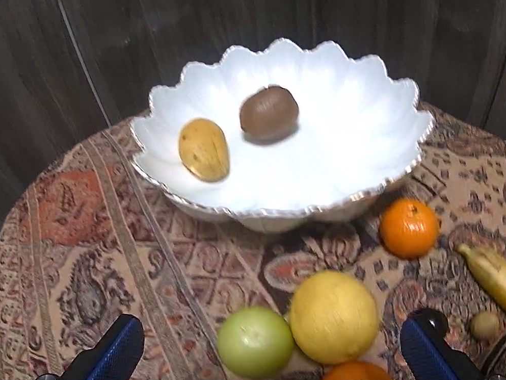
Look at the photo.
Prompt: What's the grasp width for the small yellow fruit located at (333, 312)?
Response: ~5.2 centimetres.

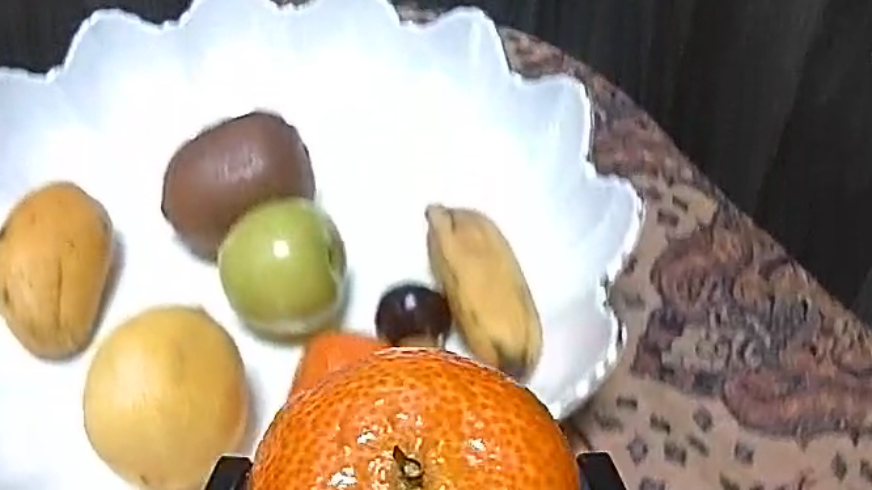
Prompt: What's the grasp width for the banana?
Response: ~2.7 centimetres.

